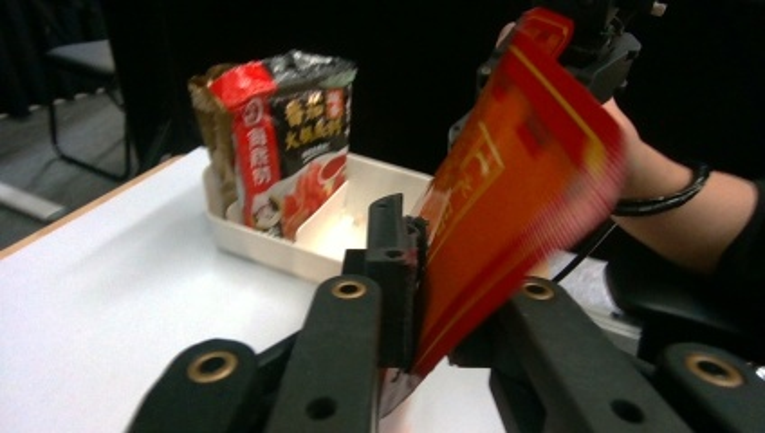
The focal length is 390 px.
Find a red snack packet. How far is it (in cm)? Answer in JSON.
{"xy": [282, 94], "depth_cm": 36.2}
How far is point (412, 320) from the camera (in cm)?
8.6
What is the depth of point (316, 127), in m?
0.408
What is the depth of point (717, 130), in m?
0.692
